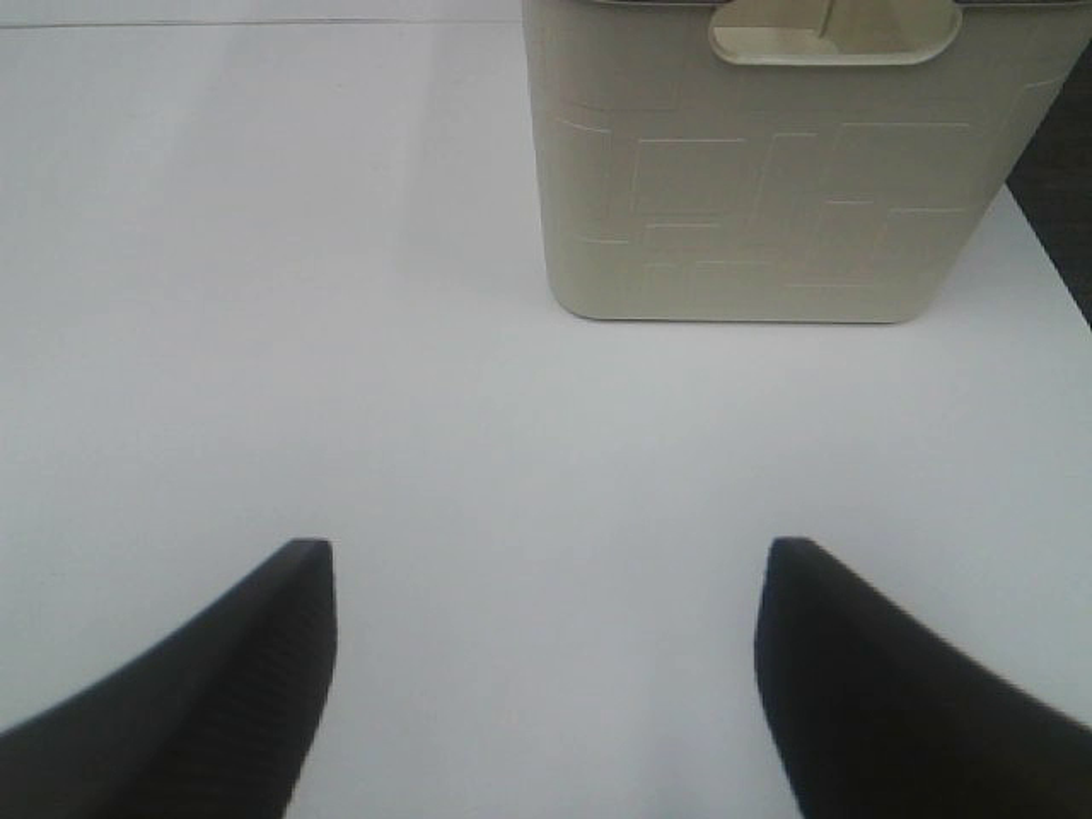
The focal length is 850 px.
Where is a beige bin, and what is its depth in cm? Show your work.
Location: (787, 169)
Endpoints: (536, 162), (1016, 162)
Span in the image = 1016 - 536 = 480 px
Physical span: about 20.8 cm
Depth = focal length * physical span / span in the image = 850 * 20.8 / 480 = 36.8 cm
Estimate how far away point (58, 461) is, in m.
0.411
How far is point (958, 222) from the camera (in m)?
0.398
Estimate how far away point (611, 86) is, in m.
0.341
